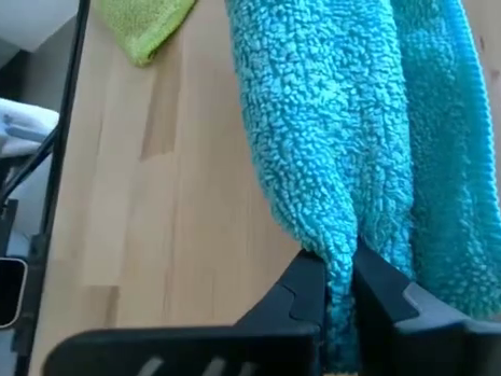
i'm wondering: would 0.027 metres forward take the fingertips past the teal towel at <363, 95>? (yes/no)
Yes.

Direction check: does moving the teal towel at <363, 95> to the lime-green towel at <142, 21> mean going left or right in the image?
Left.

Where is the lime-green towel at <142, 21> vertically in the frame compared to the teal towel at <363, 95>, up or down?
Up.

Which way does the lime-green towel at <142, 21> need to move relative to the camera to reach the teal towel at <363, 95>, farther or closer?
Closer.

